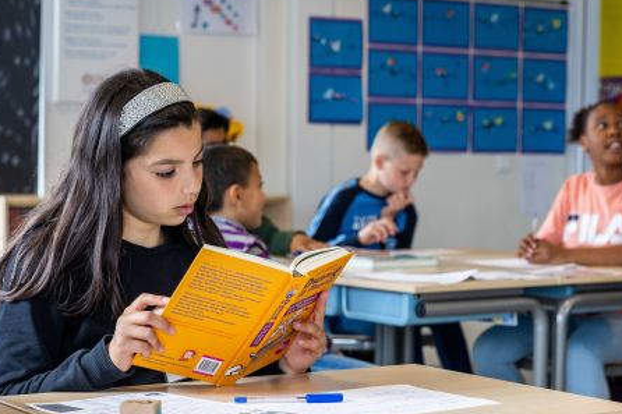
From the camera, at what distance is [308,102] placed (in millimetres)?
6415

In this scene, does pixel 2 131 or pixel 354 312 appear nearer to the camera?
pixel 354 312

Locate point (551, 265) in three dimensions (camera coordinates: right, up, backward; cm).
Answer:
(84, -21, -460)

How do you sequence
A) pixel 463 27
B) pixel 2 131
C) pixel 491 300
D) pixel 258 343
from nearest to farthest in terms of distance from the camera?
1. pixel 258 343
2. pixel 491 300
3. pixel 2 131
4. pixel 463 27

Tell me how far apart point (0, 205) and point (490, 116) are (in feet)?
9.47

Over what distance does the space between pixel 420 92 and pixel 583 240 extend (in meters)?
2.10

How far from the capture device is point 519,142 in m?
7.14

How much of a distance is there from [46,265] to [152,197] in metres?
0.23

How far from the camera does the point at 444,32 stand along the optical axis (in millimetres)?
6875

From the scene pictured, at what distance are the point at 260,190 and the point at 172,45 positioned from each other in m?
2.07

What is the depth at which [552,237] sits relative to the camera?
504 cm

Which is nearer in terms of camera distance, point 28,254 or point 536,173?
point 28,254

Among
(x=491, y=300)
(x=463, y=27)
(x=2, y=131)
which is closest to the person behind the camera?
(x=491, y=300)

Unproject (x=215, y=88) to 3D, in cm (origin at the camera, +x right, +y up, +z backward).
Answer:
(-45, 56, -616)

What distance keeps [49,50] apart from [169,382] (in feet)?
11.9

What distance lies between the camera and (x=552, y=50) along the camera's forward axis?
7250 mm

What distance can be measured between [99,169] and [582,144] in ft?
9.55

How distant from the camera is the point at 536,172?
23.7 ft

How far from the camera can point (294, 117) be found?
20.9ft

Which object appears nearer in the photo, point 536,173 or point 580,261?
point 580,261

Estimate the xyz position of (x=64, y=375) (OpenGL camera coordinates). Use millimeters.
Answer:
(-413, -283, -2197)

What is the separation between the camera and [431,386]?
7.37 feet

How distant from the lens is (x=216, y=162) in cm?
412
